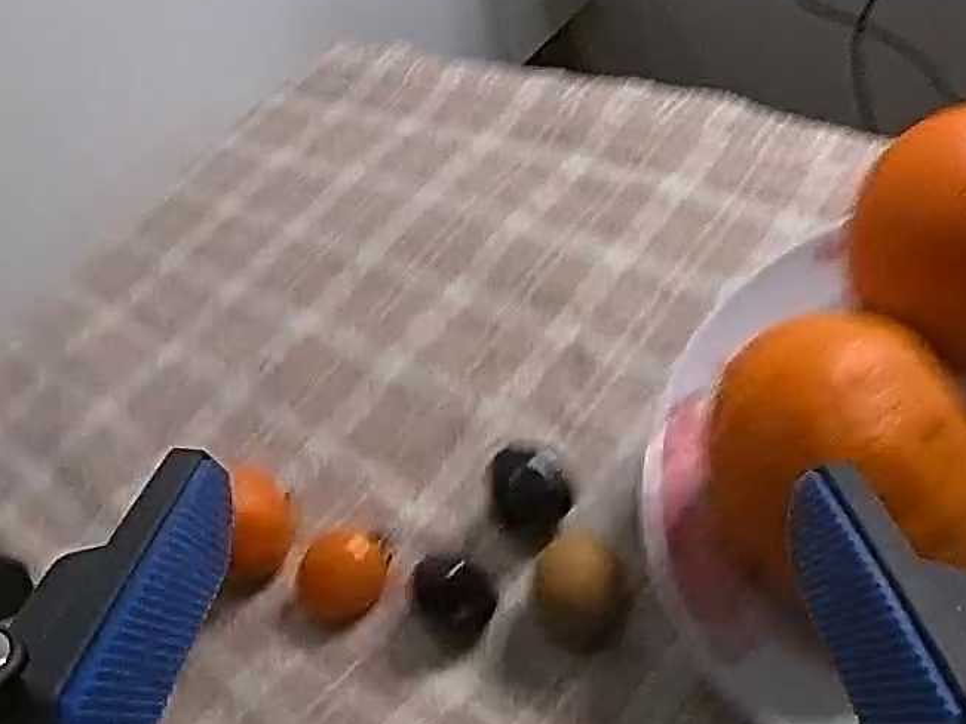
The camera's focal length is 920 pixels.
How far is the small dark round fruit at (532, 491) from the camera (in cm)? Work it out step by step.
Actual span ≈ 2.7 cm
Edge pixels: (532, 445), (532, 539)
Span in the image = 539 − 445 = 94 px
Depth = focal length × actual span / span in the image = 920 × 2.7 / 94 = 26.4 cm
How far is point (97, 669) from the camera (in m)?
0.072
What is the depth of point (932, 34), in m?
0.556
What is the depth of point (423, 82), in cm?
45.6
